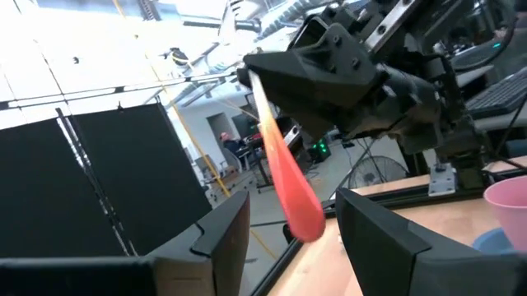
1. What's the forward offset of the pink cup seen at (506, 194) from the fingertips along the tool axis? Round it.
Close to 22 centimetres.
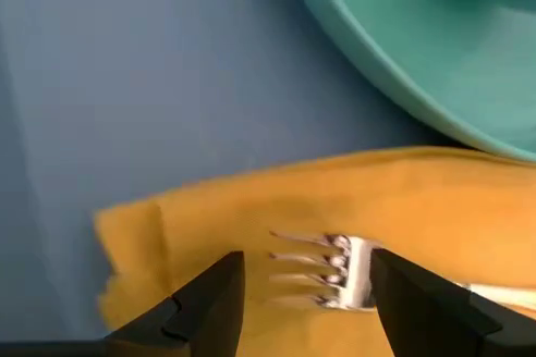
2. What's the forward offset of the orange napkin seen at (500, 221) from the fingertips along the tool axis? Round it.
Close to 4 centimetres.
